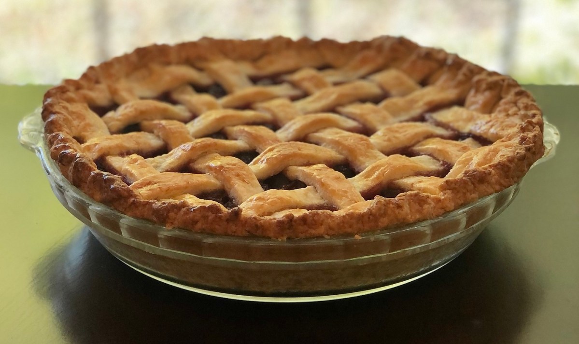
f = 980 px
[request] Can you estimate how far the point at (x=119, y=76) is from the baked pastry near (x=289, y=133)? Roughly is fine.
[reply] 13 centimeters.
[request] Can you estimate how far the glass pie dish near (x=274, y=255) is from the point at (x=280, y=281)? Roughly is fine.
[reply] 2 centimeters.
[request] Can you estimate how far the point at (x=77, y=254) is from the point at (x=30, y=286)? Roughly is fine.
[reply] 3 centimeters.
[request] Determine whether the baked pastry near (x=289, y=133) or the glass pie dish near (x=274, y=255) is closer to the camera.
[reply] The glass pie dish.
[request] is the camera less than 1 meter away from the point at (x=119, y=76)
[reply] Yes.
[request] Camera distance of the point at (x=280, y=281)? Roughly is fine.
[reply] 43 centimeters.
